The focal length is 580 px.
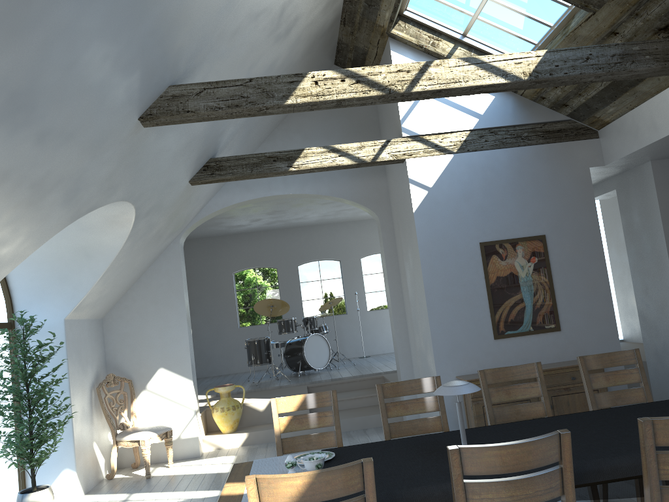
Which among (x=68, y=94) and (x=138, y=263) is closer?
(x=68, y=94)

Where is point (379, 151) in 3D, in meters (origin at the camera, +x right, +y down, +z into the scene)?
(0.49, -1.09, 6.32)

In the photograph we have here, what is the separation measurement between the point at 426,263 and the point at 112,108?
11.8 feet

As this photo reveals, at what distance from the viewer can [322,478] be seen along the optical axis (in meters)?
2.06

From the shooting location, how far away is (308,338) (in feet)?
33.0

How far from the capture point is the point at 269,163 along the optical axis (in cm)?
623

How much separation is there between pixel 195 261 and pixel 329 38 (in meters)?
6.96

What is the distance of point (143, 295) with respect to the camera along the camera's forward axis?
722 centimetres

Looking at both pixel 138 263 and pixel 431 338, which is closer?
pixel 431 338

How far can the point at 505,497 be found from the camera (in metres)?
2.12

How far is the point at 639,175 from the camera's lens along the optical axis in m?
6.73

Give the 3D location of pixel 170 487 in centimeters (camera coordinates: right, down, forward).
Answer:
(-165, 238, 583)

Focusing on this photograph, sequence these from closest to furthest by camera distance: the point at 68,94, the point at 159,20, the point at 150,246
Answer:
the point at 68,94 < the point at 159,20 < the point at 150,246

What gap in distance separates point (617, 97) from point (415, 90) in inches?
103

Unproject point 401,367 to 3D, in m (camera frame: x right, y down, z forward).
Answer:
(0.85, 1.47, 7.33)

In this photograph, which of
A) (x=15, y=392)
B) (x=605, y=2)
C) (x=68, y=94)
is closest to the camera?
(x=68, y=94)

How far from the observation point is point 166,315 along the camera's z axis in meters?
7.21

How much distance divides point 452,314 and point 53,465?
436 cm

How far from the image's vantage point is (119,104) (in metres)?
3.83

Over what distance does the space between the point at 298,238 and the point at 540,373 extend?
29.0 ft

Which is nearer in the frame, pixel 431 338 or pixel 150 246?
pixel 431 338

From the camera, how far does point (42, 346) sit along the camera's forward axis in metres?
5.38

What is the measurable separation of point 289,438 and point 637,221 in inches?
202
